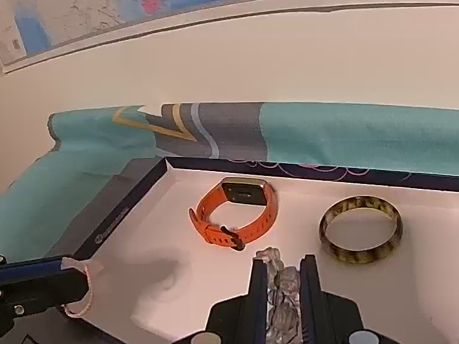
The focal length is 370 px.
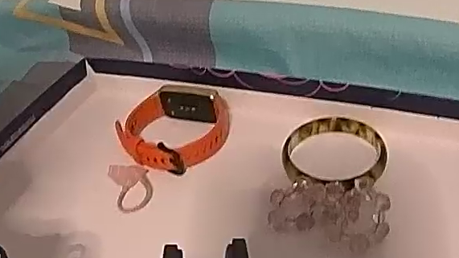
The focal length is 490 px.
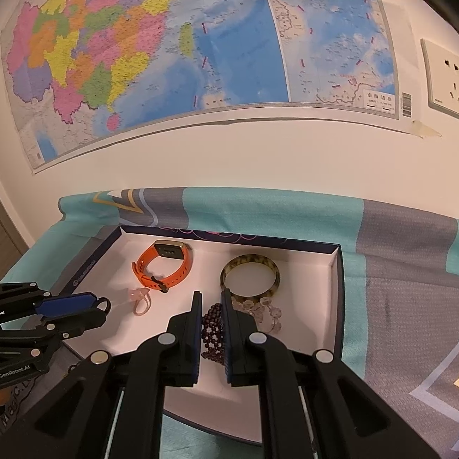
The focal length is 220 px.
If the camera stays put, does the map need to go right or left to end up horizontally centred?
Right.
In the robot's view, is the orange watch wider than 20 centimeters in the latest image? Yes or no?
No.
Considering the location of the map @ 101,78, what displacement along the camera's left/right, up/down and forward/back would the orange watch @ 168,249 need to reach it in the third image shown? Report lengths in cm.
Left by 12.6 centimeters / up by 27.6 centimeters / back by 1.8 centimeters.
